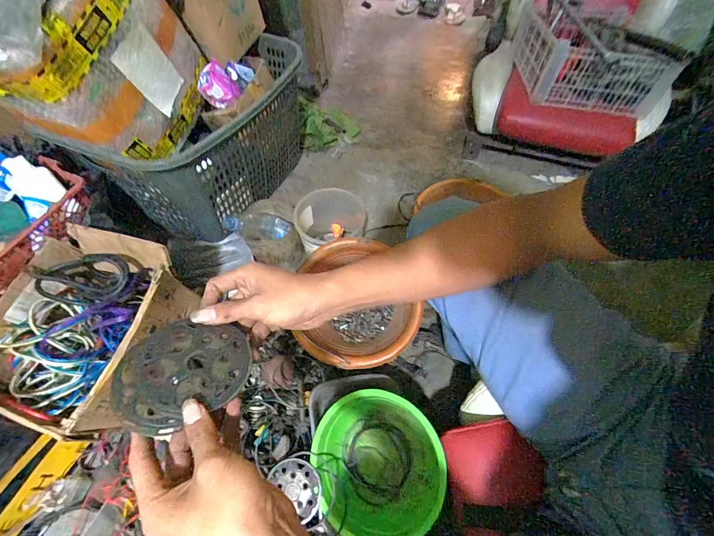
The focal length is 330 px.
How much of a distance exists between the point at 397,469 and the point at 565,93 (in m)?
1.059

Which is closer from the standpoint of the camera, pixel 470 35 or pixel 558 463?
pixel 558 463

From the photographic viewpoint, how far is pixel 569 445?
1.344 feet

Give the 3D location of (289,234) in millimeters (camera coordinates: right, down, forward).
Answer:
(-167, -82, 821)

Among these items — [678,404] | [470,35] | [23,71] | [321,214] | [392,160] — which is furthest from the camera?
[470,35]

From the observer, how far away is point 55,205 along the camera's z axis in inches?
24.12

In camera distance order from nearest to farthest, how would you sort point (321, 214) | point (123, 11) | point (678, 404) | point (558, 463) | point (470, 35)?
point (678, 404), point (558, 463), point (123, 11), point (321, 214), point (470, 35)

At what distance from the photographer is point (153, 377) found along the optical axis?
293mm

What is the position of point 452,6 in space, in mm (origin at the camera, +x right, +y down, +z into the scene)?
(599, -1633, 2062)

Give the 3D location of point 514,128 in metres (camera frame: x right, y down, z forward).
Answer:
(0.491, -0.432, 1.027)

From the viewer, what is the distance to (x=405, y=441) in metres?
0.614

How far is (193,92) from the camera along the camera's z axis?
2.427ft

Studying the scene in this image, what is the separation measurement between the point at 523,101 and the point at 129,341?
3.808 feet

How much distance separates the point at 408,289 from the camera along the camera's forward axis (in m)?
0.362

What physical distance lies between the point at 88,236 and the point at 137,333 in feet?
0.749

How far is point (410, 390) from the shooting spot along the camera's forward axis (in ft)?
2.381

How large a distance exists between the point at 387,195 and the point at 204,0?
0.639 m

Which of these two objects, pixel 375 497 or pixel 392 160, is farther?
pixel 392 160

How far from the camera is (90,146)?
60.5 centimetres

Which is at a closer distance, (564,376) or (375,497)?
(564,376)

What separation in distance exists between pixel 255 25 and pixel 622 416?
3.304 feet

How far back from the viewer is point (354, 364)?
62.8 centimetres

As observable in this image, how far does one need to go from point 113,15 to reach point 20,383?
1.975ft
